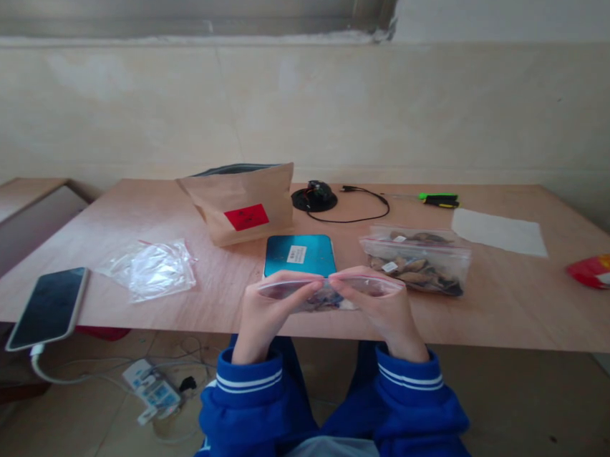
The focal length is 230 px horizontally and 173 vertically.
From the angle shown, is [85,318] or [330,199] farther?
[330,199]

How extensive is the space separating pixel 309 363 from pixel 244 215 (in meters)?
0.759

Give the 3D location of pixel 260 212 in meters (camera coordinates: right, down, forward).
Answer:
(-0.078, -0.037, 0.399)

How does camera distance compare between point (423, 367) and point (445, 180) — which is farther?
point (445, 180)

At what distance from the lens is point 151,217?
0.556 meters

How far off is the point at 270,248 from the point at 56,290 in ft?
1.235

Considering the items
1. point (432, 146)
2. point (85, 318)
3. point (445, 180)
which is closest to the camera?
point (85, 318)

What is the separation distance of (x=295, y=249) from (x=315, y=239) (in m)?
0.050

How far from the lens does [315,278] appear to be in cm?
25.4

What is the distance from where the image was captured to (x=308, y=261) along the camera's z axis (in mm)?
419

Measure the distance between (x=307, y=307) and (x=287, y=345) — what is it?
8.68 inches

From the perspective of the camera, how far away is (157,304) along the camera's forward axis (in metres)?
0.378

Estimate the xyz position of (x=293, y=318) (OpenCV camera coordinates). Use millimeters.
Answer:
(-19, 195, 368)

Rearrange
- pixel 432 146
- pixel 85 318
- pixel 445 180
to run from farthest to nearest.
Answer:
pixel 445 180
pixel 432 146
pixel 85 318

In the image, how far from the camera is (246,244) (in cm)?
49.2

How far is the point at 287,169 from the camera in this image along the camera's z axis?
1.164 feet

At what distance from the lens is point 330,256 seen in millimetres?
428

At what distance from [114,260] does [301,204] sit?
435 millimetres

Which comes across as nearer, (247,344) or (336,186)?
(247,344)

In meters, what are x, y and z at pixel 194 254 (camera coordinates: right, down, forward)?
(-0.229, 0.072, 0.464)

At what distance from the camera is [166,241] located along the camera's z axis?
0.487 metres

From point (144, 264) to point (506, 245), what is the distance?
73.8 cm

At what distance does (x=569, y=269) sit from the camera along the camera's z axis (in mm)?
442
